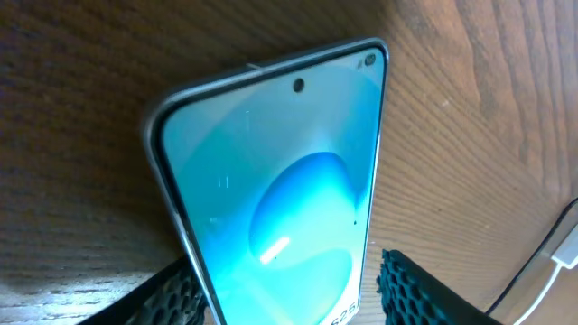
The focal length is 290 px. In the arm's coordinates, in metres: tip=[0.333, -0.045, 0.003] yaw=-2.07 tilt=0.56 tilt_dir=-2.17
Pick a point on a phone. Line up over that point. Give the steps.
Phone: at (262, 134)
Going straight down, the gripper lands at: (286, 263)
Error right in the image ≈ -0.008 m
Error up in the image ≈ 0.048 m
Image right, in the arm's axes = (cos(yaw), sin(yaw)) = (cos(-2.07), sin(-2.07)) = (-0.479, -0.878)
Image up, in the arm's axes = (-sin(yaw), cos(yaw)) = (0.878, -0.479)
Move = error right * image right + error up * image up = -0.008 * (-0.479, -0.878) + 0.048 * (0.878, -0.479) = (0.046, -0.016) m
Target = tip + move = (0.333, -0.045) + (0.046, -0.016) = (0.379, -0.061) m
Distance to move = sqrt(0.046^2 + (-0.016)^2) = 0.049 m
Already lined up (within 0.02 m)? 0.049 >= 0.02, so no
